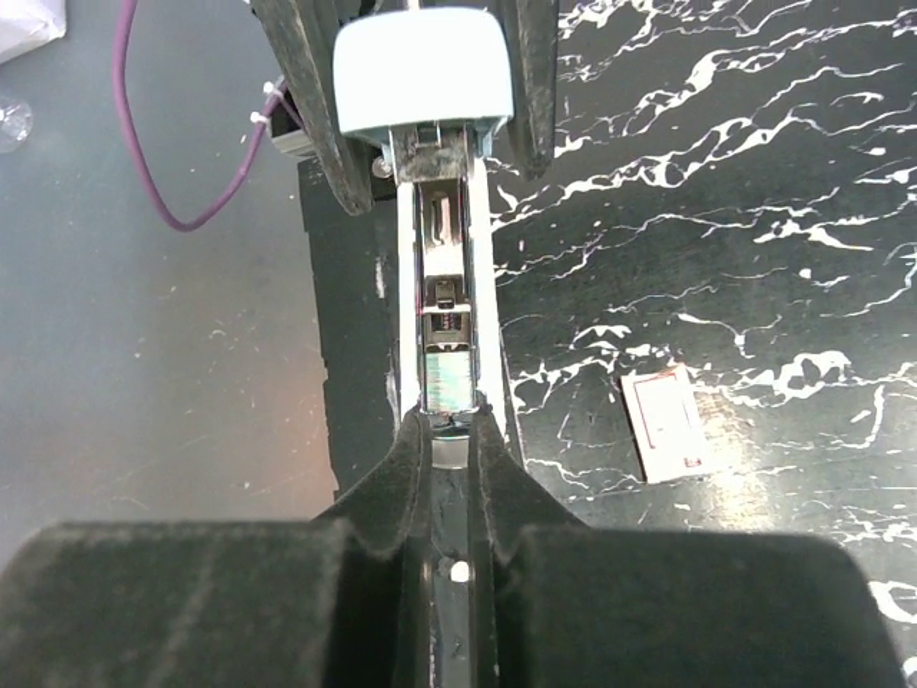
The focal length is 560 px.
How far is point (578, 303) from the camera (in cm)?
38.2
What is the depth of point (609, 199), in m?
0.390
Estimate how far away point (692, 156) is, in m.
0.380
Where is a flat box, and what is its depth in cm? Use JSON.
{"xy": [668, 420], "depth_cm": 34.1}
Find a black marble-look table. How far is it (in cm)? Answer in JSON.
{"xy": [745, 215], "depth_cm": 36.3}
